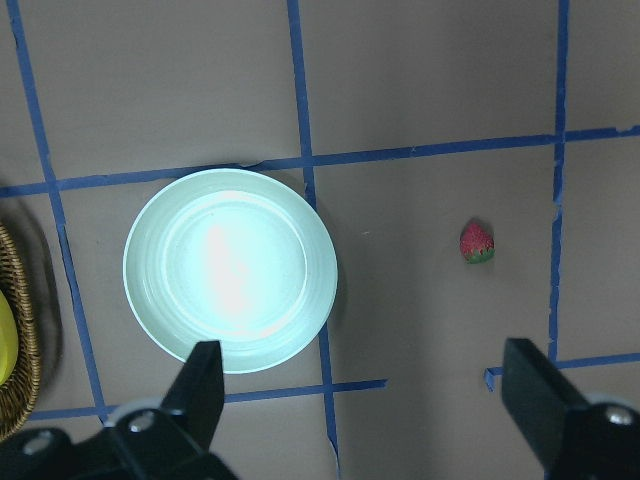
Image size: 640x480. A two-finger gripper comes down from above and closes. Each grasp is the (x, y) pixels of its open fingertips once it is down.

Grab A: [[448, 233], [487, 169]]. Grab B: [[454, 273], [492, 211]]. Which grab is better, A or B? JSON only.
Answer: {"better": "B", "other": "misses"}

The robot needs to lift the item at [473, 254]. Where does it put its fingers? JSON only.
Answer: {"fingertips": [[456, 265], [490, 221]]}

